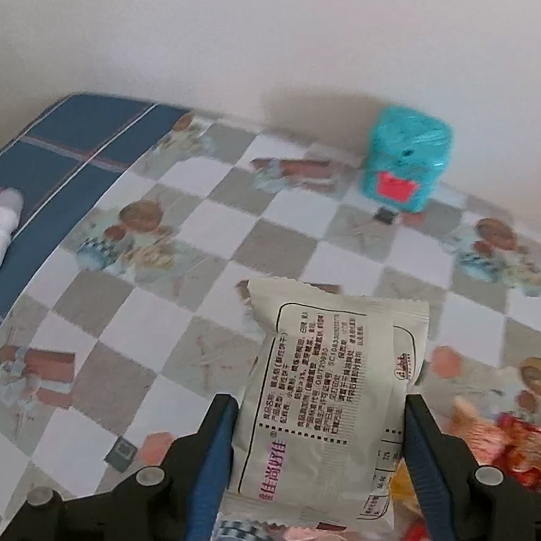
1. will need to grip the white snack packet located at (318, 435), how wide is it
Around 4.9 cm
